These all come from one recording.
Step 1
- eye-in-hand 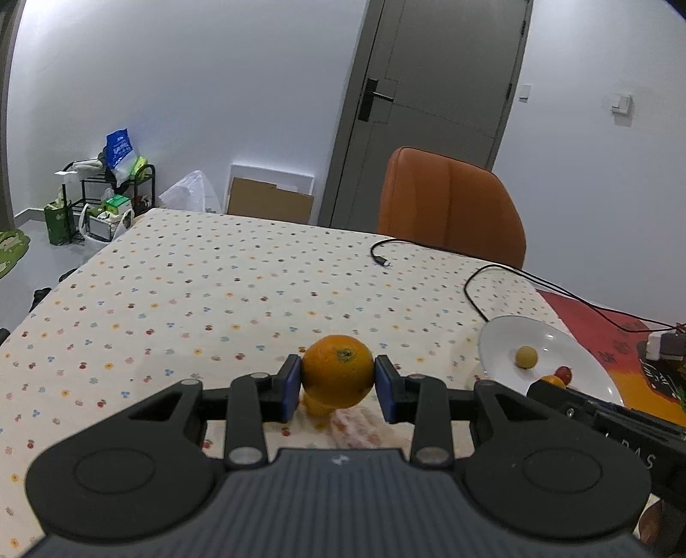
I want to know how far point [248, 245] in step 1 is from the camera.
Approx. 42.9 cm.
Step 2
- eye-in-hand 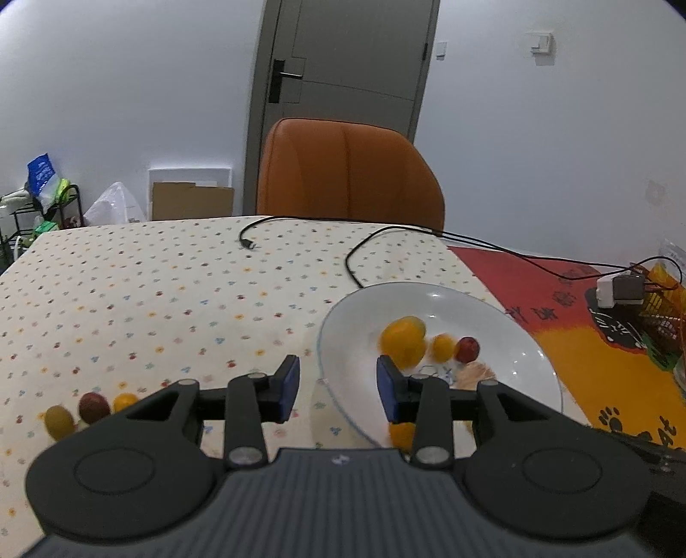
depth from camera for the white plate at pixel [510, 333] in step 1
Approx. 32.9 cm.
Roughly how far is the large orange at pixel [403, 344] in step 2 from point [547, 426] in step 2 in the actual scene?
Approx. 19.3 cm.
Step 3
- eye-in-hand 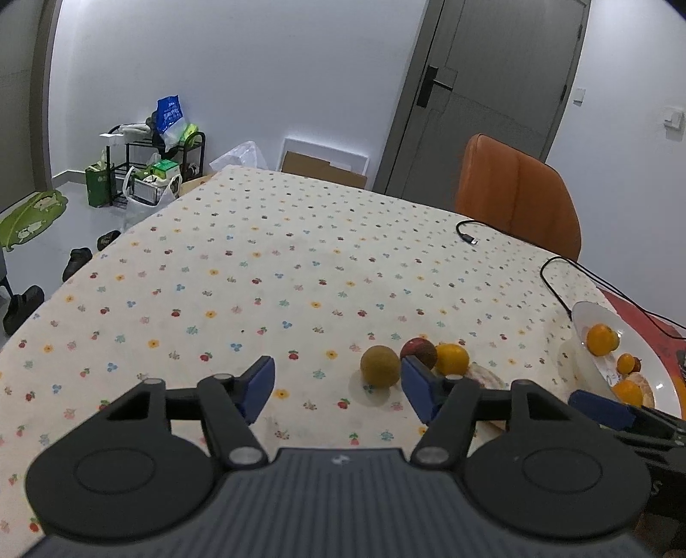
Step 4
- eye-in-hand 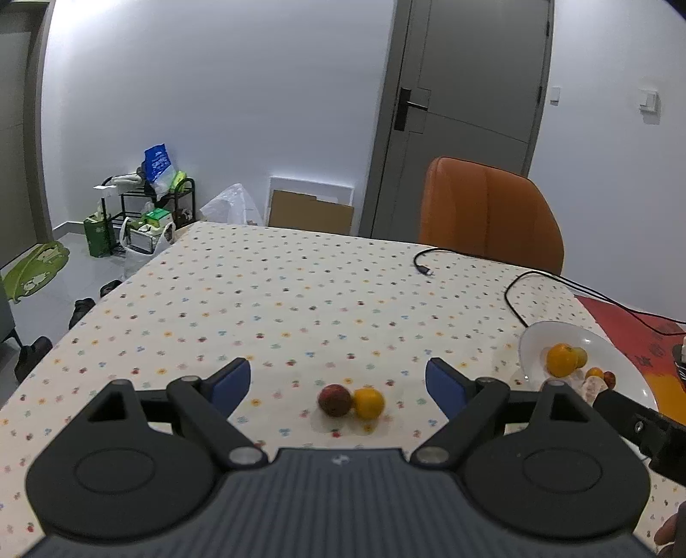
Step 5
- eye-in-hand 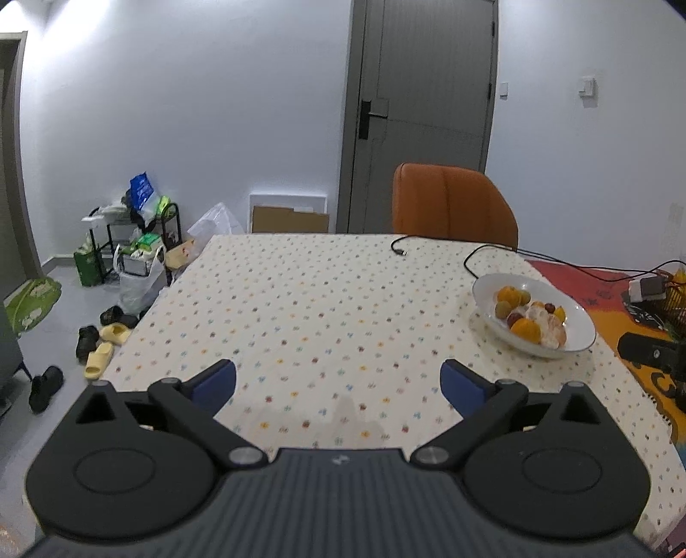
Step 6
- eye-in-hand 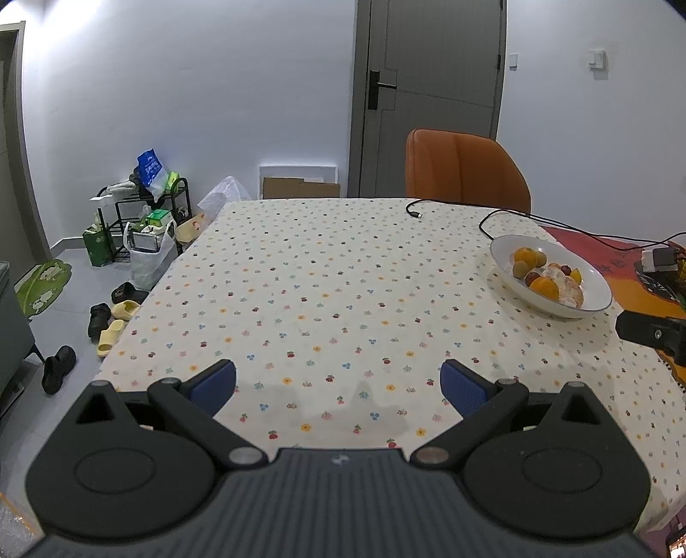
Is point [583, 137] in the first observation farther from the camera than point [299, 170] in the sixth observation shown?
No.
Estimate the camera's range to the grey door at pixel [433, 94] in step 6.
Approx. 154.2 cm.
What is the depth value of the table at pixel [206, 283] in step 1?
Approx. 33.5 cm.
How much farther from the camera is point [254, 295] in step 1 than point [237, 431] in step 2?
26.8 cm.
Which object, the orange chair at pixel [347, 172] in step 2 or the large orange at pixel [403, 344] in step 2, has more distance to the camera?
The orange chair.
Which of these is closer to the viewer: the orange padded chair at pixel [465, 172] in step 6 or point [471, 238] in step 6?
Point [471, 238] in step 6.
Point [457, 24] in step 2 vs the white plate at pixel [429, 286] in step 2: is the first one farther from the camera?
Yes.
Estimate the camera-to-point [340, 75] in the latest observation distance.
Approx. 148.9 cm.
